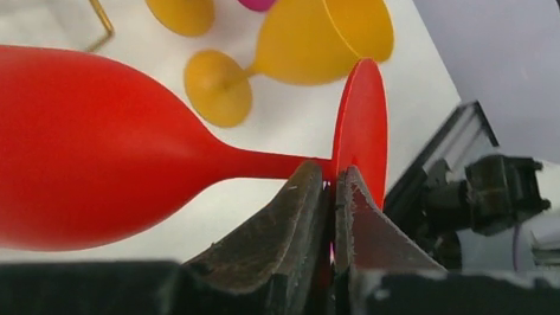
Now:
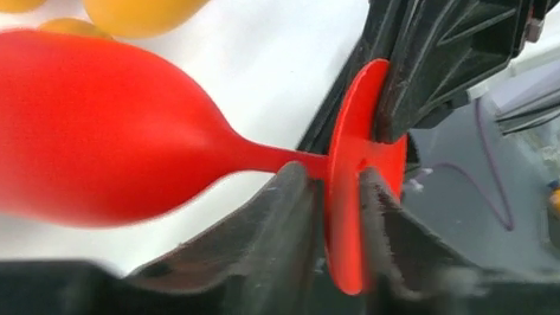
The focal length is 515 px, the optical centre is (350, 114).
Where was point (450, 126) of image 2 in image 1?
[495, 241]
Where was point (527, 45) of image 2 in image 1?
out of view
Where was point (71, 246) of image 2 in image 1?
[175, 247]
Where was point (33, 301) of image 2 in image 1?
on the gripper
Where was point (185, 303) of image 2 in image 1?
on the gripper
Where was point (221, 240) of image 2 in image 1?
on the gripper
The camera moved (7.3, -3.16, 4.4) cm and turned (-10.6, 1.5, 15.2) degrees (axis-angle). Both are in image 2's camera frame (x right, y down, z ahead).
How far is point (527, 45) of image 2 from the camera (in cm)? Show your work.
In image 1: out of view, so can't triangulate
Depth ≈ 51.0 cm
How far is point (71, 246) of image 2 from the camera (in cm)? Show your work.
In image 1: (175, 247)
Lens distortion: small
Without the rotation = (175, 247) rotated by (10.6, -1.5, -15.2) degrees = (194, 192)
Parallax in x = 194 − 71 = 123 px
Pixels from centre = 194 − 350 = -156 px
Depth = (focal length × move right − pixels from centre × move ahead) / parallax = (515 × 7.3 − (-156) × 4.4) / 123 = (3759.5 − (-686.4)) / 123 = 4445.9 / 123 = 36.1 cm
